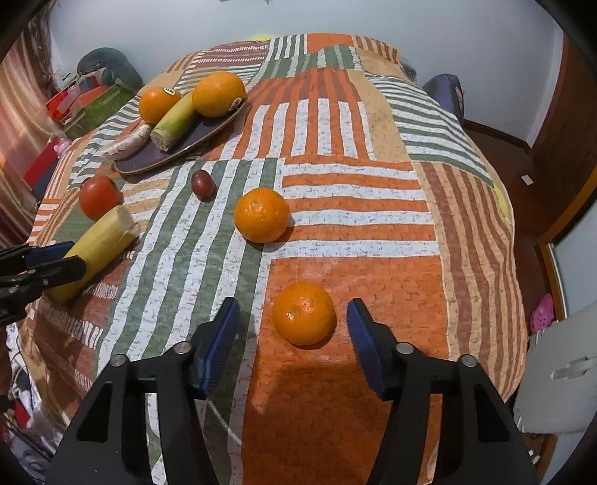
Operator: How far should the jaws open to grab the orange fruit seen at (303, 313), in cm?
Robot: 3.2cm
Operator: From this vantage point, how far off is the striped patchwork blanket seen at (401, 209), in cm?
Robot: 15.5cm
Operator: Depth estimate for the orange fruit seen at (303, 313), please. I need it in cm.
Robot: 11.1cm
